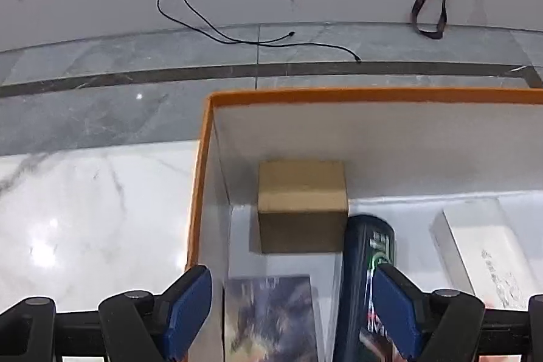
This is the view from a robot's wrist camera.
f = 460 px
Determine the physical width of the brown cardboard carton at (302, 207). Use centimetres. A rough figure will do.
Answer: My estimate is 6 cm.
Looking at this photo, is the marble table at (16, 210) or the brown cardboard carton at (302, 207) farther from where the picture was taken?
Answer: I'd go with the marble table.
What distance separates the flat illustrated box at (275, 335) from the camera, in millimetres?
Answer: I'd say 258 mm.
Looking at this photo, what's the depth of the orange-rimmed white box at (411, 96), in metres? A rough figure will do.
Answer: Approximately 0.27 m.
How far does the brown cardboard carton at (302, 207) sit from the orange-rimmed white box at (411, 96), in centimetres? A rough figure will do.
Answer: Estimated: 10 cm.
